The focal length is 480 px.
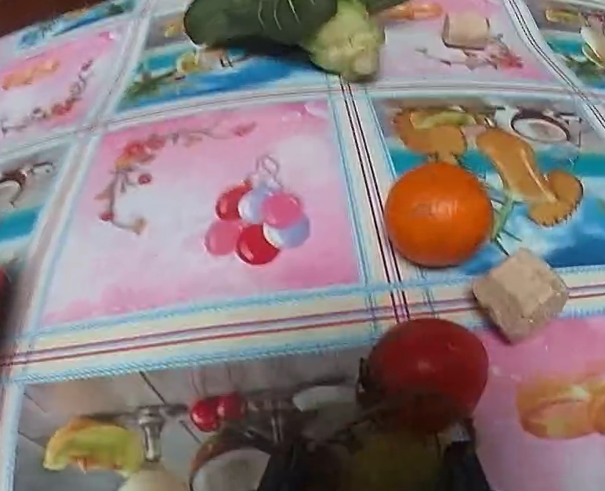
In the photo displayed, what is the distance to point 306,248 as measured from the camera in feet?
0.564

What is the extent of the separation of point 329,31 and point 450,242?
5.99 inches

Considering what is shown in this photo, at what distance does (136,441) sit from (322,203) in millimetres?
110

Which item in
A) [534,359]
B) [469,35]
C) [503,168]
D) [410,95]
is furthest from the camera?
[469,35]

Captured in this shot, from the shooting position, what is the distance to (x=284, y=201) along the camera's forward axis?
19.0 cm

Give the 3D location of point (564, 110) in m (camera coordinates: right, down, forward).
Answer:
(0.143, -0.083, 0.236)

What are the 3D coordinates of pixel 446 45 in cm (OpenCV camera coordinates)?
(9.0, -13.7, 29.2)

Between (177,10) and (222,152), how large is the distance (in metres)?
0.199

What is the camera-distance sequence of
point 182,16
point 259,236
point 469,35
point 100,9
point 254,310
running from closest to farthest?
point 254,310, point 259,236, point 469,35, point 182,16, point 100,9

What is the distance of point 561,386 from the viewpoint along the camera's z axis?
0.416 ft

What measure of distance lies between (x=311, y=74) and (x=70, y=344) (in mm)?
192

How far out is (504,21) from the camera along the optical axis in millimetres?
310

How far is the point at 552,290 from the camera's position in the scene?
12.6 cm

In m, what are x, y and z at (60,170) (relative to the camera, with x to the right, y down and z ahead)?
(-0.126, -0.043, 0.228)

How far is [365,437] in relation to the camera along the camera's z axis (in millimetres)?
98

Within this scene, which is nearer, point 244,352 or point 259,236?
point 244,352

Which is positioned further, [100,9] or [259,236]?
[100,9]

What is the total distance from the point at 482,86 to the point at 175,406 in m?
0.229

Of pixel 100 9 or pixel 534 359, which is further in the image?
pixel 100 9

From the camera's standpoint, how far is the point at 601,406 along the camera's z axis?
121mm

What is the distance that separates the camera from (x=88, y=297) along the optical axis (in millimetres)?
167

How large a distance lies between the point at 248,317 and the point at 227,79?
17.1 centimetres

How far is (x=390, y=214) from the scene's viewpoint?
15.4 centimetres
